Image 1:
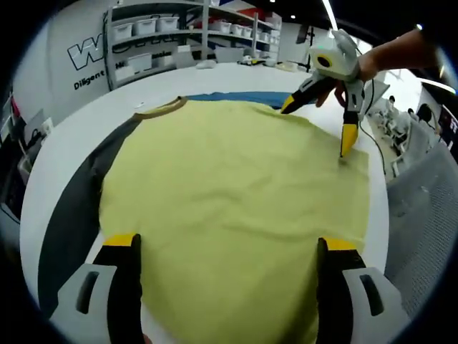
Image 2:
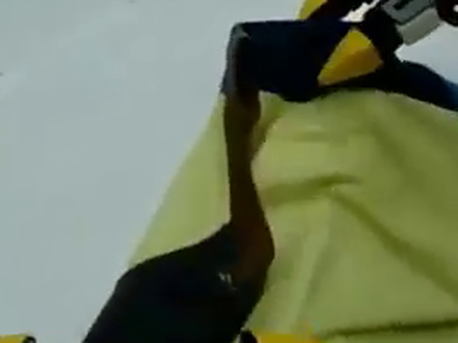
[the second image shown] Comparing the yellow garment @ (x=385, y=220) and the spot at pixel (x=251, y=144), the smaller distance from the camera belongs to the yellow garment @ (x=385, y=220).
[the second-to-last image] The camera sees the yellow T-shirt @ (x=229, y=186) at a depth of 6.1 in.
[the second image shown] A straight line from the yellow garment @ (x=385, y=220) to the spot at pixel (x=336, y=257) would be 1.4 in long.
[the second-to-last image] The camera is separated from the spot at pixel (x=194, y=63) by 71.2 in.
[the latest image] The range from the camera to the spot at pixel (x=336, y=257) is 6.9 in.
